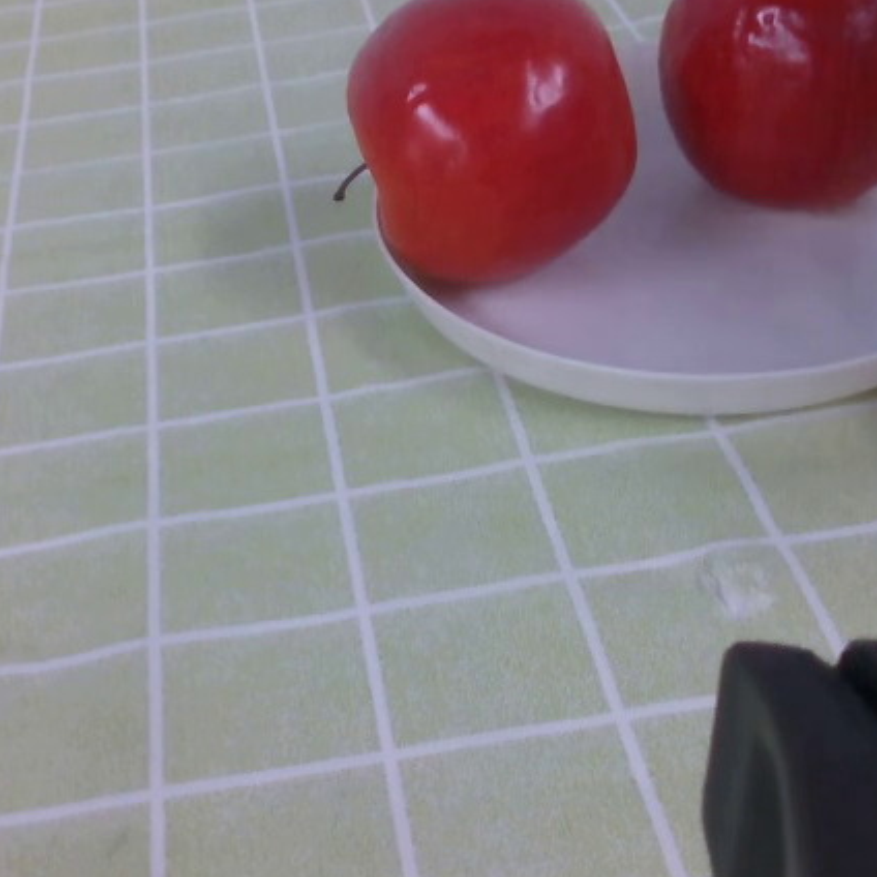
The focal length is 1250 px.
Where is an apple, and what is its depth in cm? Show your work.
Pixel: (489, 92)
Opposite edges: (354, 130), (633, 130)
Size in the image = 633 - 354 = 279 px
Physical size: about 7.4 cm
Distance from the camera = focal length * physical size / size in the image = 1250 * 7.4 / 279 = 33.2 cm
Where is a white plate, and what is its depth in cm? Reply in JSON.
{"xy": [704, 300], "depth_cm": 35.0}
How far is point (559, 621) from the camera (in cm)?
27.6
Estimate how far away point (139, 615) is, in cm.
29.4
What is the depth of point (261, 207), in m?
0.42
